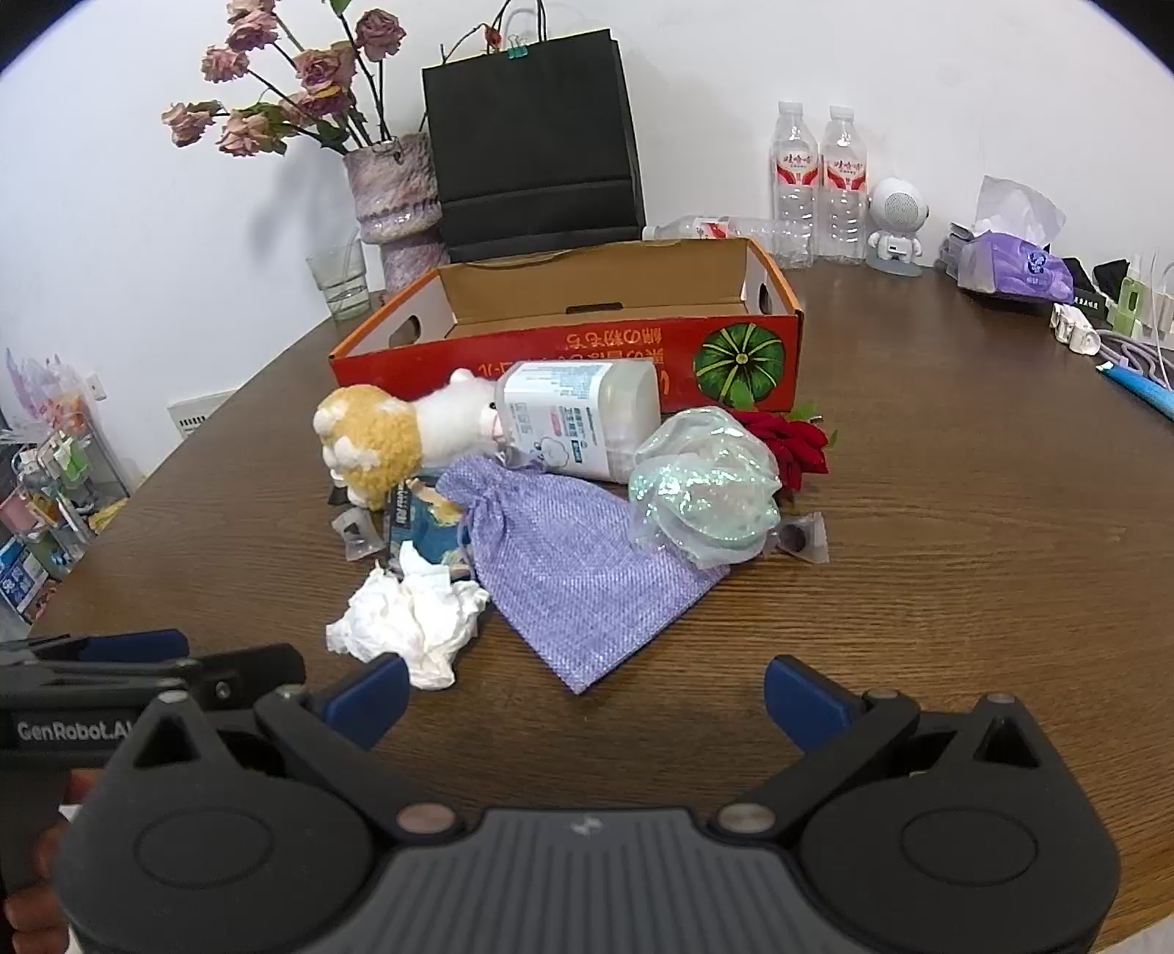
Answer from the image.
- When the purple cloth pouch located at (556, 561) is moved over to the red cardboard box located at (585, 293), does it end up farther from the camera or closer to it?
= farther
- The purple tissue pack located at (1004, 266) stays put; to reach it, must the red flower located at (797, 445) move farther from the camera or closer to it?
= farther
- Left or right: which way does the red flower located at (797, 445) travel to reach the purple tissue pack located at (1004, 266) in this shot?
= right
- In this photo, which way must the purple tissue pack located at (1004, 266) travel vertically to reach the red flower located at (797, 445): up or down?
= down
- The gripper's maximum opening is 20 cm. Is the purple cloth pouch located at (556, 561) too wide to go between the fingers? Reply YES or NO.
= NO
